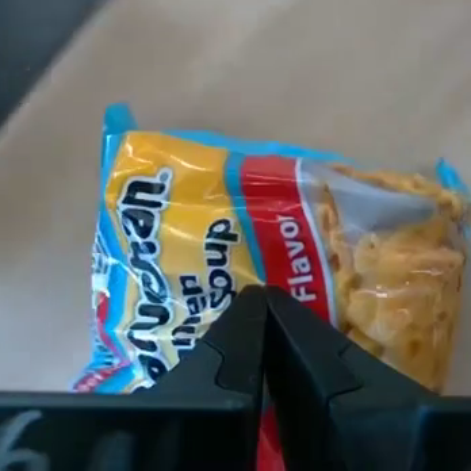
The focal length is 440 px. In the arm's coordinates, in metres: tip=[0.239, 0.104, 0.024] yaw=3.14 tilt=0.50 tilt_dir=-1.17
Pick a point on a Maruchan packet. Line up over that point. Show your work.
Maruchan packet: at (264, 276)
Where the gripper would land: (281, 300)
Offset right in the image ≈ -0.001 m
Offset up in the image ≈ 0.007 m
Image right, in the arm's axes = (cos(yaw), sin(yaw)) = (cos(3.14), sin(3.14)) = (-1.000, 0.002)
Image up, in the arm's axes = (-sin(yaw), cos(yaw)) = (-0.002, -1.000)
Move = offset right × image right + offset up × image up = -0.001 × (-1.000, 0.002) + 0.007 × (-0.002, -1.000) = (0.001, -0.007) m
Target = tip + move = (0.239, 0.104) + (0.001, -0.007) = (0.240, 0.097) m
Length of the move = √(0.001² + (-0.007)²) = 0.007 m
Lined up before moving (within 0.02 m)? 0.007 < 0.02, so yes
